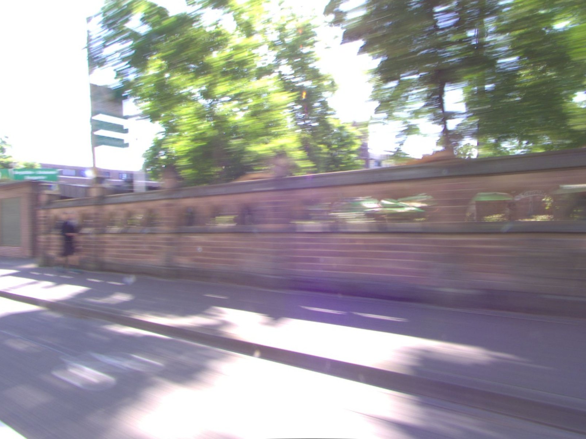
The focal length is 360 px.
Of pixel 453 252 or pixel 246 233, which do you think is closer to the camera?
pixel 453 252

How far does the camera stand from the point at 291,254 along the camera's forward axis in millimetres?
7322

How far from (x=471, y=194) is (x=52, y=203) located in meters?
14.1

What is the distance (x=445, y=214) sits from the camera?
5.60m

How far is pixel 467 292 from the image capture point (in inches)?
209

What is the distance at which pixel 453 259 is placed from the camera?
5.50m

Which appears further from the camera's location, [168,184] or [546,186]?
[168,184]

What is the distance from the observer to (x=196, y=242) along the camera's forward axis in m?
9.00

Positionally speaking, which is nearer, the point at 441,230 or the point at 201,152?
the point at 441,230

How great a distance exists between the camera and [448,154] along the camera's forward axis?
18.5 feet

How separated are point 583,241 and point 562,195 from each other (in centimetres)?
66

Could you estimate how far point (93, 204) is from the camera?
11.4 m

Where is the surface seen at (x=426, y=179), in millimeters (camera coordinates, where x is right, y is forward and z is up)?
(2193, 5833, 641)

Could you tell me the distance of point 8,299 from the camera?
8.58 meters

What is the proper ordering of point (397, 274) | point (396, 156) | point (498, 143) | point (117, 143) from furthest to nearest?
point (396, 156)
point (117, 143)
point (498, 143)
point (397, 274)

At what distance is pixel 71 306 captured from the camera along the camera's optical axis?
716 centimetres

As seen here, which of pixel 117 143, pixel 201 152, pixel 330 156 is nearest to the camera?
pixel 117 143

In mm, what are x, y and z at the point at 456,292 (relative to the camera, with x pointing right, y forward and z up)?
(2510, 5367, -1071)

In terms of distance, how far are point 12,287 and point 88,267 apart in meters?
2.21

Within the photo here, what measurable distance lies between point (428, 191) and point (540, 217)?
1609 mm

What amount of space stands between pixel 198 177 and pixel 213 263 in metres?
4.59

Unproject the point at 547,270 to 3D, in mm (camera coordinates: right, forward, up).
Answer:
(3558, 4853, -679)

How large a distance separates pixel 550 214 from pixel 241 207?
19.1 feet
